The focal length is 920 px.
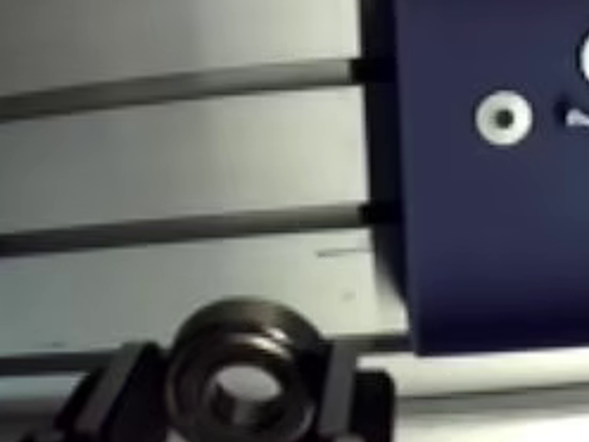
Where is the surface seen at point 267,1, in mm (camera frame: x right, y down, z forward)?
(-9, -70, 284)

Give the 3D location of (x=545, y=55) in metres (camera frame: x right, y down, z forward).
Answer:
(0.078, -0.053, 0.278)

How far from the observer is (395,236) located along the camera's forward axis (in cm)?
31.1

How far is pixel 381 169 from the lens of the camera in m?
0.30

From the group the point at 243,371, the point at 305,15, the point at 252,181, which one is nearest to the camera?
the point at 243,371

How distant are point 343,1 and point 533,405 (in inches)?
6.41

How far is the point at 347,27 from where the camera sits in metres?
0.28

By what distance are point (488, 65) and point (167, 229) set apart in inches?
4.91

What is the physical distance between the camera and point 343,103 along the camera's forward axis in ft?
0.97

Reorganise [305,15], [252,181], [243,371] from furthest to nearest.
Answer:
[252,181] → [305,15] → [243,371]

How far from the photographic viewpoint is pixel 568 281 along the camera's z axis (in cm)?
30.6

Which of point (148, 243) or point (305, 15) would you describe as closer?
point (305, 15)

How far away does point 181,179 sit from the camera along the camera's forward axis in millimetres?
309

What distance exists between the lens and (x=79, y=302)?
0.33 meters

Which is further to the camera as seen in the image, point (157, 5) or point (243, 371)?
point (157, 5)

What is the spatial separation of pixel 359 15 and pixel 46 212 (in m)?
0.13

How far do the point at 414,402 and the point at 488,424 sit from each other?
0.03 metres

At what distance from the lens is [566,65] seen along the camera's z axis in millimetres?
279

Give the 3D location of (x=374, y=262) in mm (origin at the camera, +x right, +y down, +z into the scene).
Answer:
(28, 14, 316)

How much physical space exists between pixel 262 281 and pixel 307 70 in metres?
0.08

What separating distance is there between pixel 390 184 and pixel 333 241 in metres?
0.03

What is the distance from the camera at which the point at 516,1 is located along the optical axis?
27.2cm
